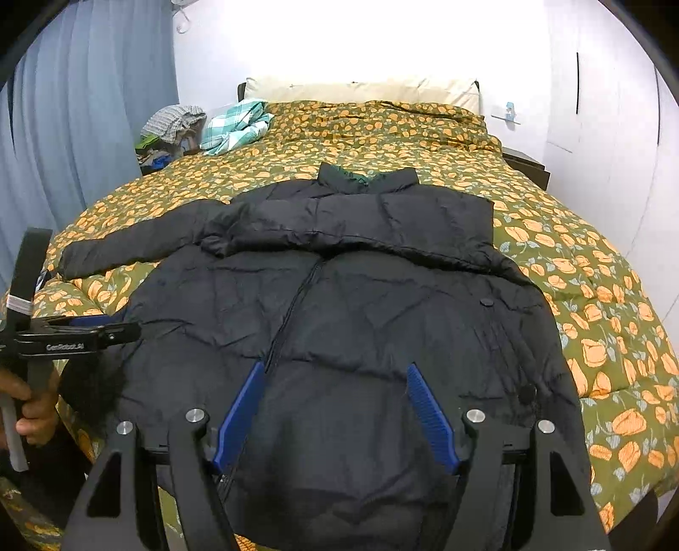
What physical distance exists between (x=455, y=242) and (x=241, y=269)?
0.893 ft

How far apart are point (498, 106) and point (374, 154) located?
1279mm

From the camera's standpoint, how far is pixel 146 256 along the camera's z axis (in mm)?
376

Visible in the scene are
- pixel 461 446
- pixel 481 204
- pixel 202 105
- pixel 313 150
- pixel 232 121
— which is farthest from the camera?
pixel 202 105

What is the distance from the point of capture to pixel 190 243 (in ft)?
1.204

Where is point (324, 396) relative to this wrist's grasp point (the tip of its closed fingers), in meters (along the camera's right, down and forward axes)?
(-0.007, 0.033, 0.039)

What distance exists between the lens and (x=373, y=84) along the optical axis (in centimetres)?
120.9

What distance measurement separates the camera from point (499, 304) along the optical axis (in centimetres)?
22.5

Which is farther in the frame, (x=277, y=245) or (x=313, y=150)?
(x=313, y=150)

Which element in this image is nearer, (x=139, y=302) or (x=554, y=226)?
(x=139, y=302)

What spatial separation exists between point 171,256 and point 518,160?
172.2 cm

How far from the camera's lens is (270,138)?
1.244 m

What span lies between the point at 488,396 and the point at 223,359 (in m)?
0.207

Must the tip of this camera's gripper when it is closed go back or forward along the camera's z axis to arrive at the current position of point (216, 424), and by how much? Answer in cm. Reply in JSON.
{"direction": "back", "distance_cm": 6.0}

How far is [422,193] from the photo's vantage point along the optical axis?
17.05 inches

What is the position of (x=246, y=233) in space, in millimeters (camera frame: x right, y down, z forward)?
(-113, -79, 325)

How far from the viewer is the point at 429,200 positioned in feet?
1.285

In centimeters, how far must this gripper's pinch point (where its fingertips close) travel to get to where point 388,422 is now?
6.1

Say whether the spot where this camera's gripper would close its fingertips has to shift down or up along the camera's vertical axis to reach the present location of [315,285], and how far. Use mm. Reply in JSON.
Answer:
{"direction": "up", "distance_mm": 45}

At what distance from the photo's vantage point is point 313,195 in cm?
45.3

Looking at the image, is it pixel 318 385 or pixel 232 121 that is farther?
pixel 232 121

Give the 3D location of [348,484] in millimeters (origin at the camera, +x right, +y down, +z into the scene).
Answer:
(9, 107, 120)

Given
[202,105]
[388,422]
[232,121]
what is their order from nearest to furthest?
[388,422], [232,121], [202,105]

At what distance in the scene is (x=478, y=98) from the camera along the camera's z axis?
1.101 metres

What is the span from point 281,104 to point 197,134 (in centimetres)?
94.8

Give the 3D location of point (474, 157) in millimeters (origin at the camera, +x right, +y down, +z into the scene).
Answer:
(576, -558, 855)

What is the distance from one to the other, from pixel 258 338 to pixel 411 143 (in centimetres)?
113.8
